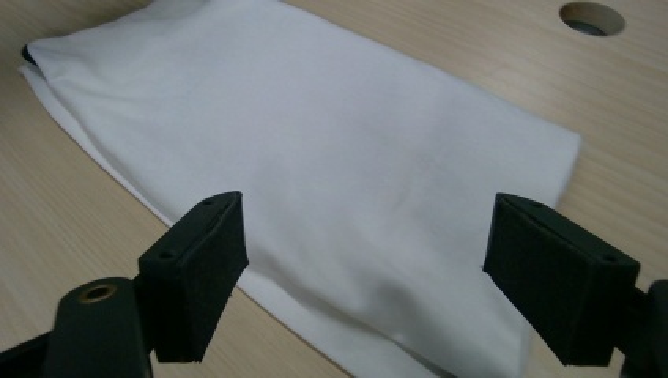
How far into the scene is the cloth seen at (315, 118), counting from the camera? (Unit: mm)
approx. 226 mm
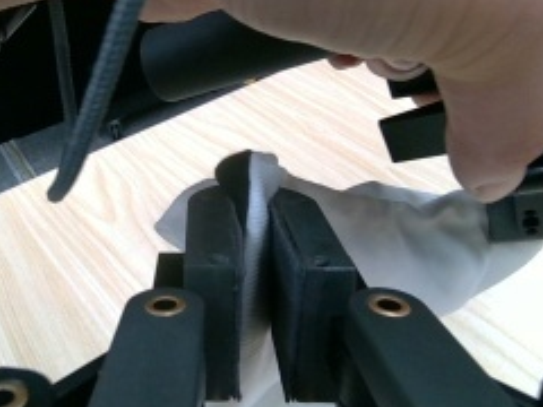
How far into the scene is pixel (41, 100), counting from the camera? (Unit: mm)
approx. 1214 mm
